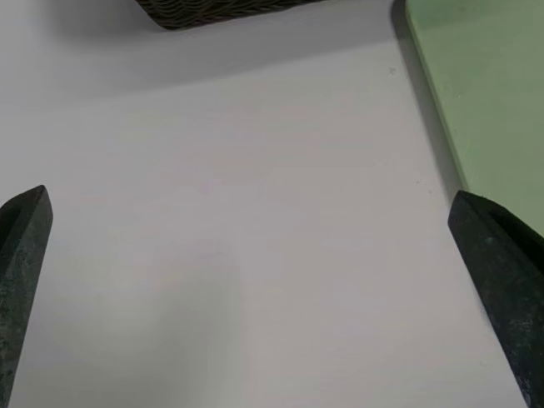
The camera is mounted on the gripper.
What distance separates the spot at pixel (x=153, y=151) from the camera?
A. 35.2 centimeters B. 73.3 centimeters
=> A.
Estimate the camera's range to the spot at pixel (x=78, y=13).
A. 41.3 centimeters B. 25.7 centimeters C. 16.0 centimeters D. 10.0 centimeters
=> A.
Is the spot at pixel (x=89, y=394) at a shallower depth than the spot at pixel (x=77, y=199)?
A. No B. Yes
=> B.
Which has more distance from the camera: the spot at pixel (x=131, y=311) or the spot at pixel (x=64, y=95)?
A. the spot at pixel (x=64, y=95) B. the spot at pixel (x=131, y=311)
=> A.
i need the depth for the spot at pixel (x=308, y=198)
A. 48.9 centimeters B. 33.0 centimeters C. 15.0 centimeters D. 22.2 centimeters
=> B.
